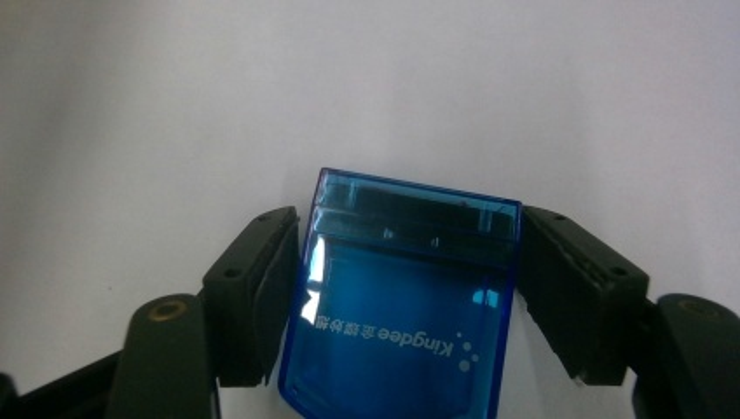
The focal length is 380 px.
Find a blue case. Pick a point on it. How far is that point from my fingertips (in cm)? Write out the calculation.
Where the fingertips would meet: at (402, 234), depth ≈ 11.4 cm
Blue case: at (398, 325), depth ≈ 8.8 cm
Ahead = object depth − fingertip depth = 8.8 − 11.4 = -2.6 cm
Right of the fingertips ≈ -0.3 cm
Down from the fingertips ≈ 2.0 cm
Total distance = √(ahead² + right² + down²) = √((-2.6)² + (-0.3)² + 2.0²) = 3.3 cm
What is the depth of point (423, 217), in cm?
9.6
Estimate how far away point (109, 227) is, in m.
0.11
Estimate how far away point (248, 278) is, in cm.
6.5
